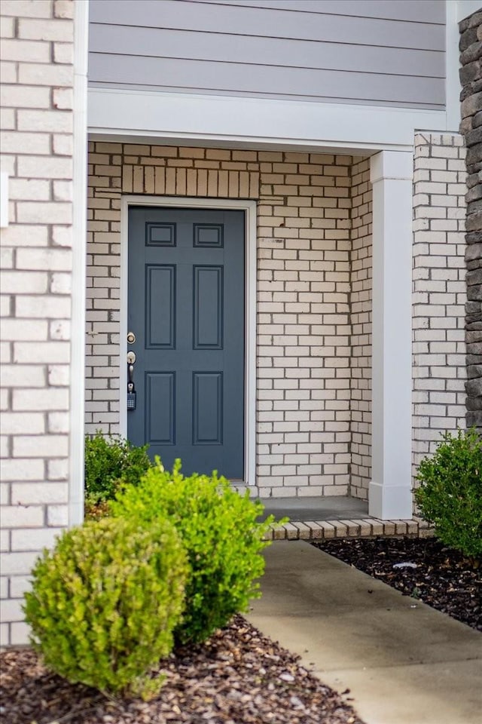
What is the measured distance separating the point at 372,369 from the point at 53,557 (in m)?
4.12

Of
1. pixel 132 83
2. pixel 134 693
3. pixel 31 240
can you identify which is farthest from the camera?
pixel 132 83

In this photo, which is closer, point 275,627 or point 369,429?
point 275,627

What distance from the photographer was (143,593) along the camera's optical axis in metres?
2.75

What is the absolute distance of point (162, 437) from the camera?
7.12m

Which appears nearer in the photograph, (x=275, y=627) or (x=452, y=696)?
(x=452, y=696)

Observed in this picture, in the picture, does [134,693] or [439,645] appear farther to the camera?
[439,645]

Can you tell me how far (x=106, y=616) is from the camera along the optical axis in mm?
2693

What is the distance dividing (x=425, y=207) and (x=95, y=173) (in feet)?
8.30

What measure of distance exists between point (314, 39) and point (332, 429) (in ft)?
10.0

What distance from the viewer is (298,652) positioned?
146 inches

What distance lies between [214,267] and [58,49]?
12.2 ft

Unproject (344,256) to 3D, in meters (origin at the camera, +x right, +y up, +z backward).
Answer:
(0.87, 0.89, -7.48)

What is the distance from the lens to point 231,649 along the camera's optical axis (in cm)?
357

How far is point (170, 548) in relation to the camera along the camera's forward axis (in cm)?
290

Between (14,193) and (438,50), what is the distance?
408 centimetres

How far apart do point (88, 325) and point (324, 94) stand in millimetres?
2444

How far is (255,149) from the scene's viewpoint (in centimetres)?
641

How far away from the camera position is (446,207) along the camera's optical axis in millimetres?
6504

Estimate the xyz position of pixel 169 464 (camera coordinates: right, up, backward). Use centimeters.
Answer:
(-57, -82, -714)

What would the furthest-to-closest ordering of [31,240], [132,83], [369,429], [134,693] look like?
[369,429]
[132,83]
[31,240]
[134,693]

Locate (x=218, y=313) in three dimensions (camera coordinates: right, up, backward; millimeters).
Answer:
(-180, 394, -7254)

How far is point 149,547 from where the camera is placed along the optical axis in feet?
9.39
